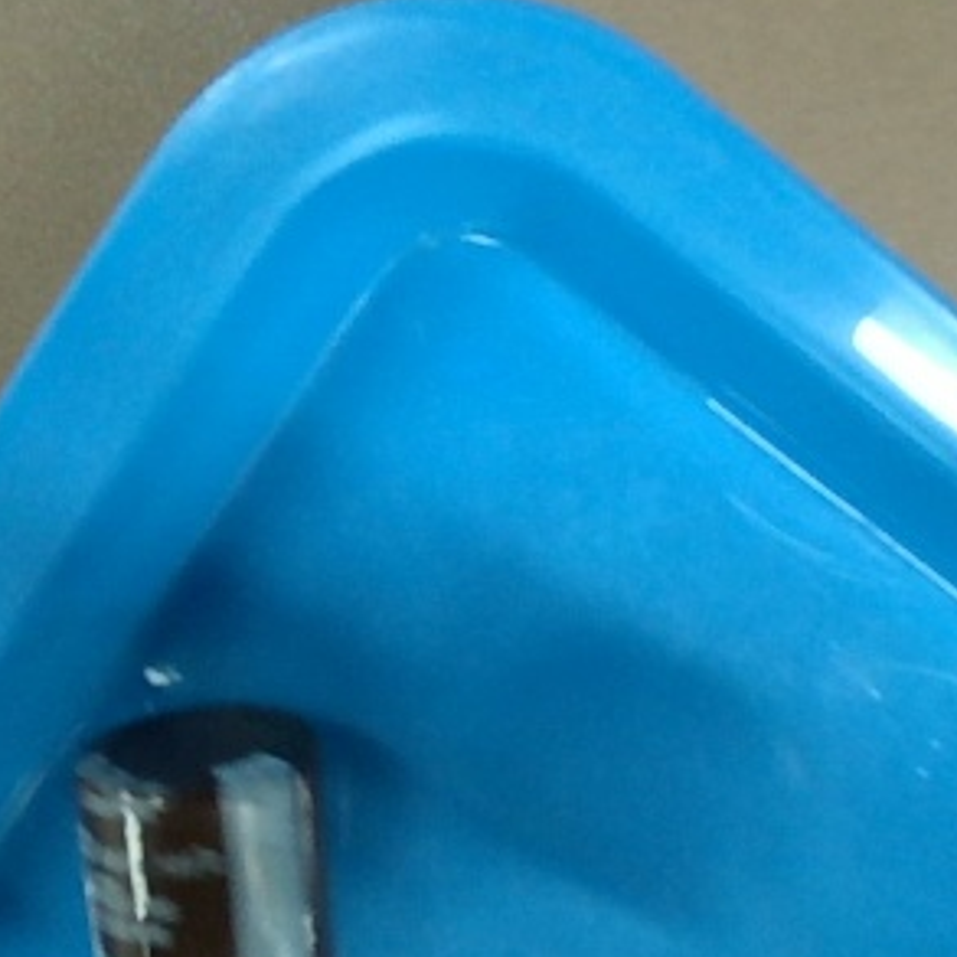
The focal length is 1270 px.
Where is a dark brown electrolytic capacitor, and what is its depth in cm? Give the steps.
Location: (204, 919)
Edge pixels: (92, 925), (320, 910)
Apparent size = √((320 - 92)² + (925 - 910)²) = 228 px
Physical size ≈ 2.6 cm
Depth = focal length × physical size / apparent size = 1270 × 2.6 / 228 = 14.5 cm
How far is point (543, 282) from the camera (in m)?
0.15
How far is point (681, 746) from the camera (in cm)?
17.5
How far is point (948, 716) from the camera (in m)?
0.17
